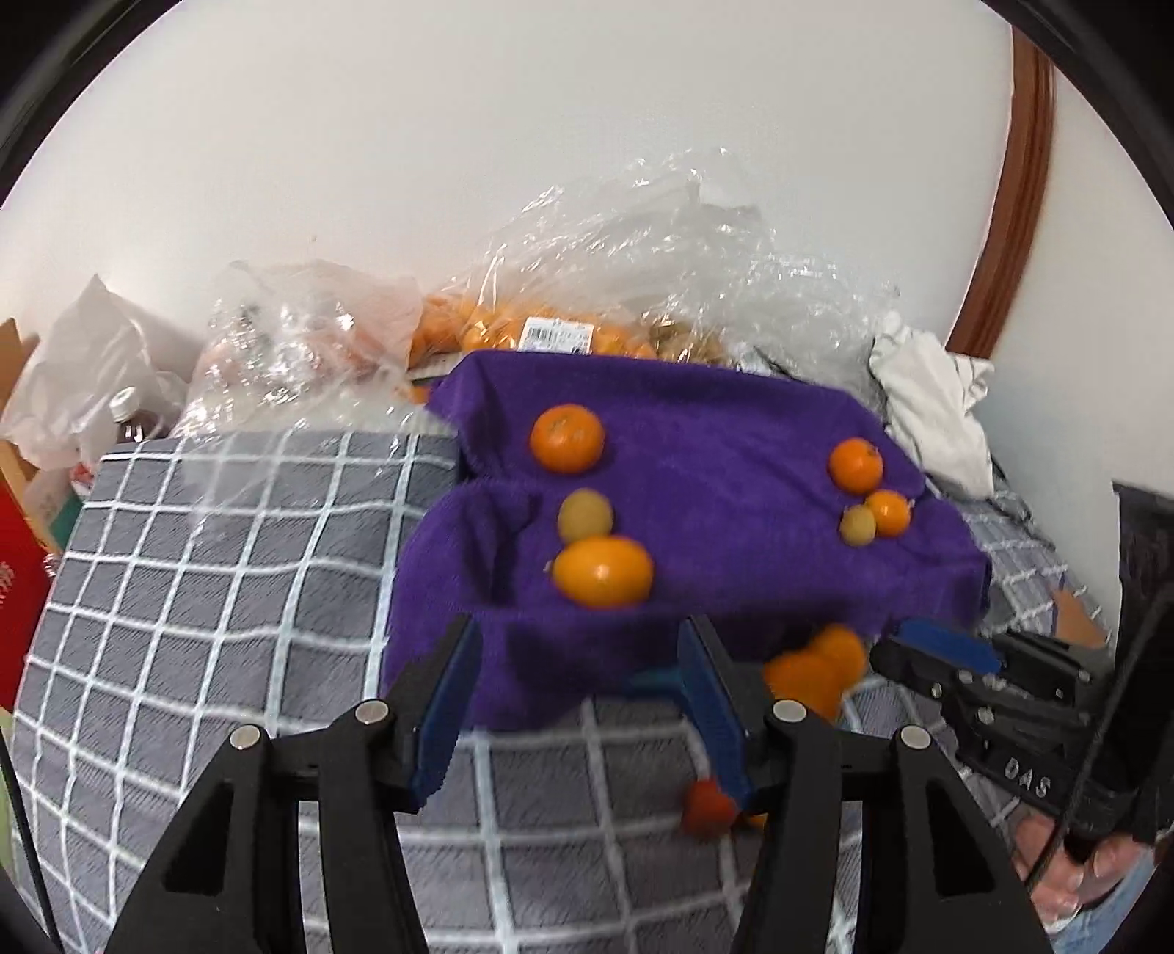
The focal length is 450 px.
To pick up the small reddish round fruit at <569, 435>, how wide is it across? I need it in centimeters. Width-wise, the small reddish round fruit at <569, 435> comes in at 4.1cm.
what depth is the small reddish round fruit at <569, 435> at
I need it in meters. The range from the camera to the small reddish round fruit at <569, 435> is 0.242m.
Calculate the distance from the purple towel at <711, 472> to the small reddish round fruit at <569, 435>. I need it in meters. The 3D distance between the purple towel at <711, 472> and the small reddish round fruit at <569, 435> comes to 0.101m.
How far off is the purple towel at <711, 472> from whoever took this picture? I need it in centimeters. Relative to the camera, the purple towel at <711, 472> sits at a depth of 28.3cm.
